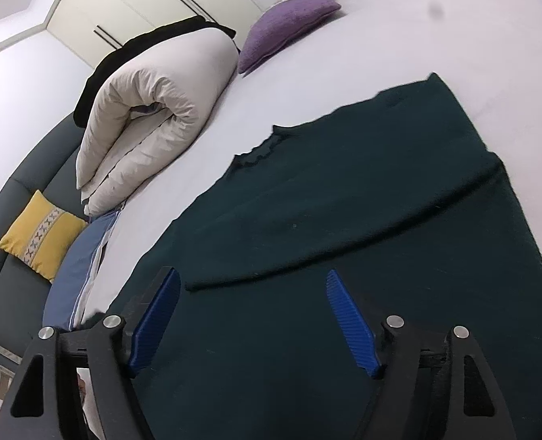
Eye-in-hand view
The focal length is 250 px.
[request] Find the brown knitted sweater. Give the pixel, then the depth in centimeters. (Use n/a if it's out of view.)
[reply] n/a
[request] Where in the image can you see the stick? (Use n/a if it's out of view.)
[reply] n/a
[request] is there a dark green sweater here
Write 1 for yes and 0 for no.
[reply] 1
